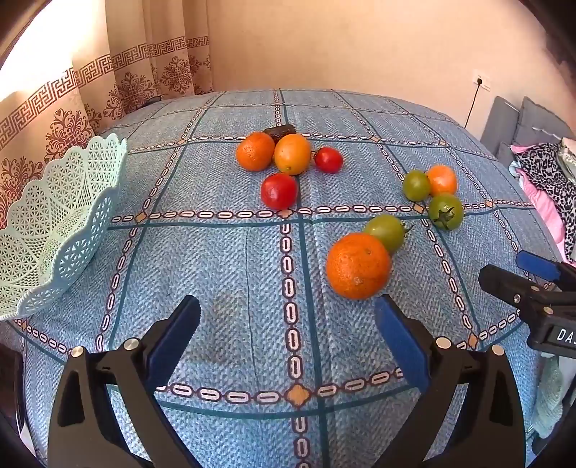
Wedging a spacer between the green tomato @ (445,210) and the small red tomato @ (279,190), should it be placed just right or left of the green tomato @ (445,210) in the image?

Left.

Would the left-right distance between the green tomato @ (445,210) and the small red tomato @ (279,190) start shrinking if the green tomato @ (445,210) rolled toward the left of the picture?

Yes.

